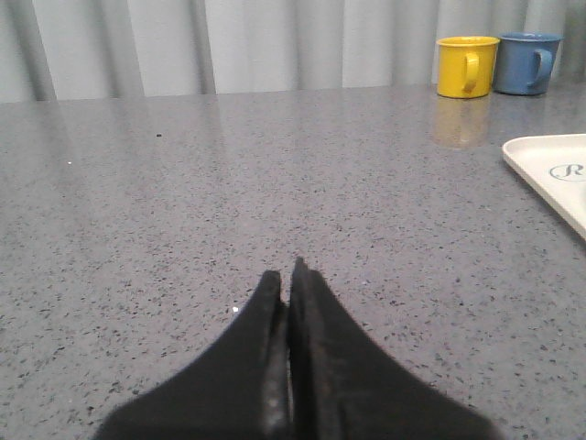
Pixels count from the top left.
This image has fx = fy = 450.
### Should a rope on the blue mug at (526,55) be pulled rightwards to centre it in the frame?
No

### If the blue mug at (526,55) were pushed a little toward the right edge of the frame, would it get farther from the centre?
Yes

